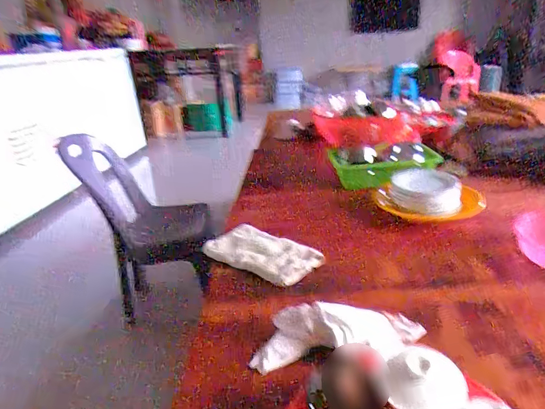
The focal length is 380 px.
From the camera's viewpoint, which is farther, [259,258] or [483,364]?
[259,258]

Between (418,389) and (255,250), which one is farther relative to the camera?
(255,250)

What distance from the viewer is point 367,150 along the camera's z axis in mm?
1119

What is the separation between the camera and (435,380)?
0.367 m

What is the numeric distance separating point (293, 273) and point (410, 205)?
0.360 metres

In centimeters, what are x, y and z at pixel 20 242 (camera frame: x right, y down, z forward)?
(-110.1, 16.9, 175.3)

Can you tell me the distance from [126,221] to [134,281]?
8.34 inches

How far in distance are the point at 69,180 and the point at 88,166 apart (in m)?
1.158

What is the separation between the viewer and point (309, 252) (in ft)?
2.403

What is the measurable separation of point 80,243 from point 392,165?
151.2 centimetres

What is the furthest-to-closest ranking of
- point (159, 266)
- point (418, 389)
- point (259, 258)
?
1. point (159, 266)
2. point (259, 258)
3. point (418, 389)

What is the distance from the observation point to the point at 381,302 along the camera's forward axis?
23.30 inches

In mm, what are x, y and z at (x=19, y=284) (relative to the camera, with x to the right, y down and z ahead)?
(-1049, 333, 1662)

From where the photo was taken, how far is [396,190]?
852mm

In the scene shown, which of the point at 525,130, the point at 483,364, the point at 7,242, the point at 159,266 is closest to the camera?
the point at 483,364

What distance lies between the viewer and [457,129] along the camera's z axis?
4.172 ft

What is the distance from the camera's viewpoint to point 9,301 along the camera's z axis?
1.639 m

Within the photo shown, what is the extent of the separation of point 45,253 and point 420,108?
187.1cm

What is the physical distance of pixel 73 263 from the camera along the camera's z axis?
1782mm

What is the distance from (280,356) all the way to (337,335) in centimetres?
8.4

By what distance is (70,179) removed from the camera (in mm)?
2343

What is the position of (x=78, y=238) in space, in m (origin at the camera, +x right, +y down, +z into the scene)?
(-0.911, 0.161, 1.858)

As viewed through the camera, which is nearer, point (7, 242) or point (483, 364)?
point (483, 364)
